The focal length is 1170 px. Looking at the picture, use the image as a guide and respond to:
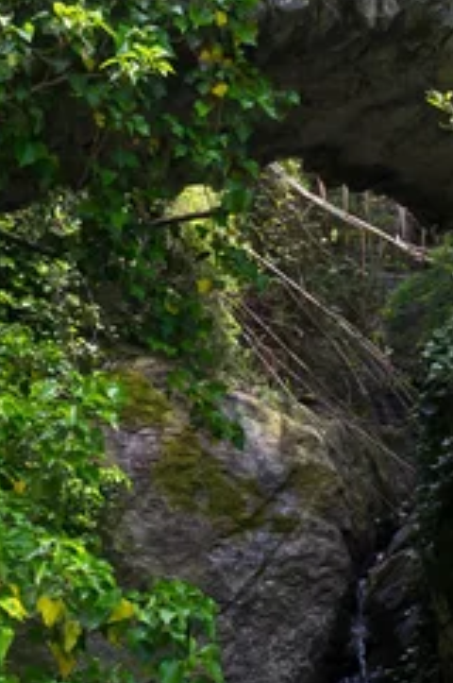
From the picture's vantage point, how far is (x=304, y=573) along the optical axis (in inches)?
307

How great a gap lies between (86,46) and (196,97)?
2.47 feet

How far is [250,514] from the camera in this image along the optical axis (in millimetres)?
7863

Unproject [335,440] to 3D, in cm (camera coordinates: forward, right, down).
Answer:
(931, 87, 79)

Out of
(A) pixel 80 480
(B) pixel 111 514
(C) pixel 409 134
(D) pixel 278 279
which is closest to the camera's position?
(A) pixel 80 480

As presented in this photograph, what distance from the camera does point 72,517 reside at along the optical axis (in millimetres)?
3867

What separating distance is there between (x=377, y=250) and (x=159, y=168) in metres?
5.66

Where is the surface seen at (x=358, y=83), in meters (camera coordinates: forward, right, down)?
(5.48, 0.61, -1.16)

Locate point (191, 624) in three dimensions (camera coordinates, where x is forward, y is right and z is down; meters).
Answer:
(3.18, -0.10, 0.78)

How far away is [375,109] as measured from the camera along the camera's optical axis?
561 cm

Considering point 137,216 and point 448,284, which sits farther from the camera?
point 448,284

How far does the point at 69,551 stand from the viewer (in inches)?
114

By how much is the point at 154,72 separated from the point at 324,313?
16.6ft

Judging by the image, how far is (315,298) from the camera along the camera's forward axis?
9.78 meters

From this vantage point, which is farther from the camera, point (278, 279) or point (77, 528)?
point (278, 279)

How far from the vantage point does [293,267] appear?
9915 millimetres

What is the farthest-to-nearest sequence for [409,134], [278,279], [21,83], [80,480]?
[278,279] → [409,134] → [21,83] → [80,480]

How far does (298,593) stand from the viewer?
771cm

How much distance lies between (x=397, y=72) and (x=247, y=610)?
366 centimetres

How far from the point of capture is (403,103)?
5.55 metres

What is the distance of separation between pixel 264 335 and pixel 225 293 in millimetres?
866

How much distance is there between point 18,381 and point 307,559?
3.90 m

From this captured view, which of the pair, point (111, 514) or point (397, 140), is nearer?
point (397, 140)
